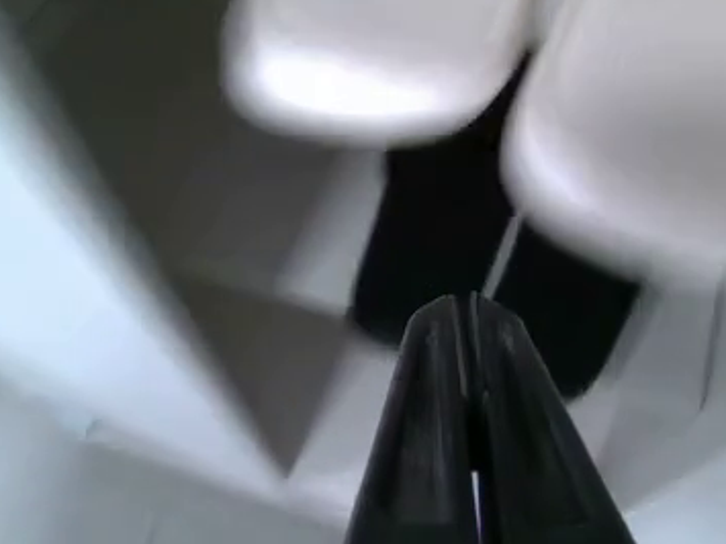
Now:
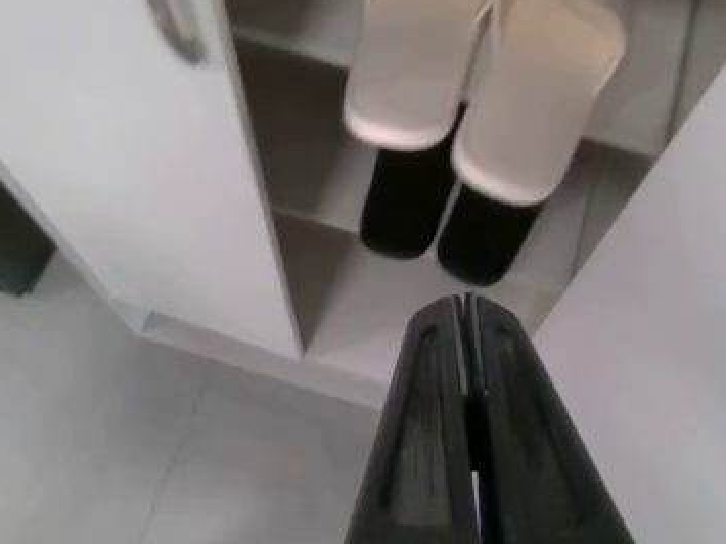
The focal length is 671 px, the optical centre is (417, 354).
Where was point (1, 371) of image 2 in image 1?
out of view
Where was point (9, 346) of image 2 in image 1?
out of view
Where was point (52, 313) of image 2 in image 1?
out of view
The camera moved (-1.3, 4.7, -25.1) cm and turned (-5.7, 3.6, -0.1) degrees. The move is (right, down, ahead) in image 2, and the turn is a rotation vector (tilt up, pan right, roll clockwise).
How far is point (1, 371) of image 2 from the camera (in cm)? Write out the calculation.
Same point in image 1: out of view, so can't triangulate
Depth by eye: about 97.3 cm
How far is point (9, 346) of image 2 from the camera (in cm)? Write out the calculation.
Same point in image 1: out of view, so can't triangulate
Depth by eye: about 97.7 cm
